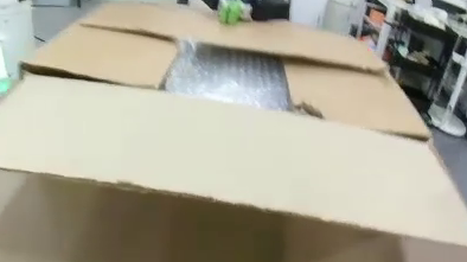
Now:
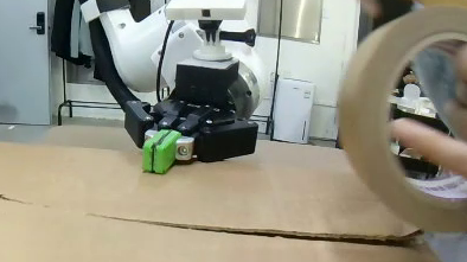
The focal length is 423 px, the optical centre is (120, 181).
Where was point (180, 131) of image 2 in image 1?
[242, 0]
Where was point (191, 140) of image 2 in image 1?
[249, 6]
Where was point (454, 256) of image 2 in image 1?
[451, 161]
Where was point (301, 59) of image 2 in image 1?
out of view
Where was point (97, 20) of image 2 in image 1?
out of view
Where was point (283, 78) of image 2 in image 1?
out of view
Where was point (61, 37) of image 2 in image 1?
out of view
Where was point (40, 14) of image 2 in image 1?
out of view
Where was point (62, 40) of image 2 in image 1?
out of view
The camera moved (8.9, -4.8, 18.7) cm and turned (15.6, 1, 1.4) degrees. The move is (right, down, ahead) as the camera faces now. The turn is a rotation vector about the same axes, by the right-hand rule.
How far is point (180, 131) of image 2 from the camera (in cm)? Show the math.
Match in image 1: (242, 0)
Lens distortion: too large to triangulate
Estimated depth ≈ 34.1 cm
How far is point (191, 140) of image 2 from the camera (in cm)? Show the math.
Match in image 1: (249, 6)
Lens distortion: too large to triangulate
Estimated depth ≈ 33.1 cm
